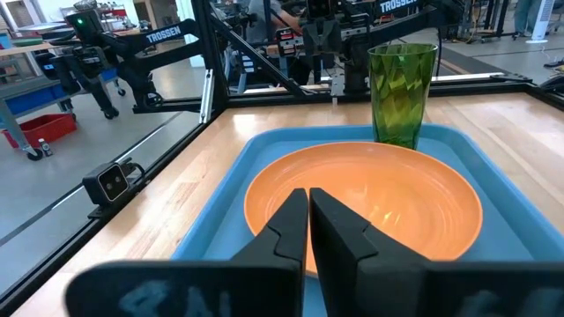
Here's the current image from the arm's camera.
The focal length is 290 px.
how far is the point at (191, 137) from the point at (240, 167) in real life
232 millimeters
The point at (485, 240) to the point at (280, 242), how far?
299 millimeters
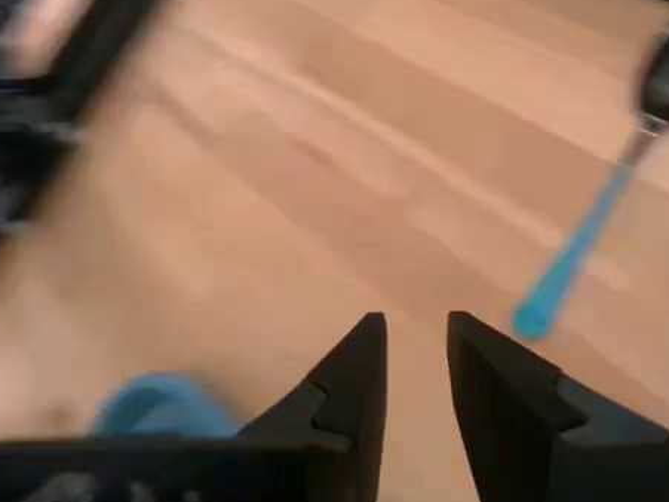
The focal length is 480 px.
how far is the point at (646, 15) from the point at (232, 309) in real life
333 millimeters
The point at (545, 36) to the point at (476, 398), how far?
291 millimeters
